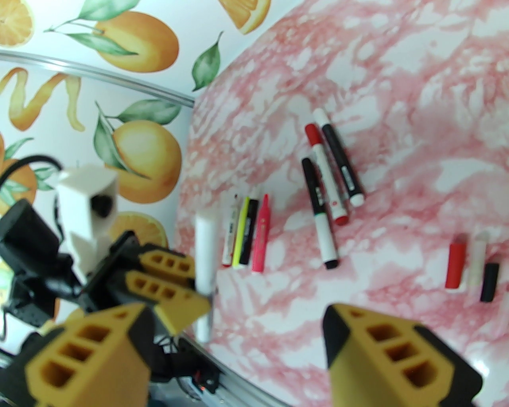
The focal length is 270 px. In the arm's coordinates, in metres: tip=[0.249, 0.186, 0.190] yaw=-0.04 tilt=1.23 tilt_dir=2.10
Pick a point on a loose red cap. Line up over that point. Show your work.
Loose red cap: at (455, 266)
Spot straight below the gripper: (416, 293)
Gap right in the picture: about 0.046 m
Gap up in the picture: about 0.013 m
Picture right, in the arm's axes = (cos(yaw), sin(yaw)) = (cos(-0.04), sin(-0.04)) = (0.999, -0.040)
Picture up, in the arm's axes = (-sin(yaw), cos(yaw)) = (0.040, 0.999)
Move = gap right * picture right + gap up * picture up = 0.046 * (0.999, -0.040) + 0.013 * (0.040, 0.999) = (0.046, 0.011) m
Goal = tip + move = (0.249, 0.186) + (0.046, 0.011) = (0.295, 0.197) m
Length of the move = sqrt(0.046^2 + 0.011^2) = 0.047 m
Already lined up (within 0.02 m)? 0.047 >= 0.02, so no
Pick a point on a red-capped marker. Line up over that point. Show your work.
Red-capped marker: at (324, 174)
Spot straight below the gripper: (416, 293)
Gap right in the picture: about -0.078 m
Gap up in the picture: about 0.149 m
Picture right, in the arm's axes = (cos(yaw), sin(yaw)) = (cos(-0.04), sin(-0.04)) = (0.999, -0.040)
Picture up, in the arm's axes = (-sin(yaw), cos(yaw)) = (0.040, 0.999)
Move = gap right * picture right + gap up * picture up = -0.078 * (0.999, -0.040) + 0.149 * (0.040, 0.999) = (-0.072, 0.152) m
Goal = tip + move = (0.249, 0.186) + (-0.072, 0.152) = (0.177, 0.338) m
Length of the move = sqrt((-0.072)^2 + 0.152^2) = 0.168 m
Already lined up (within 0.02 m)? 0.168 >= 0.02, so no
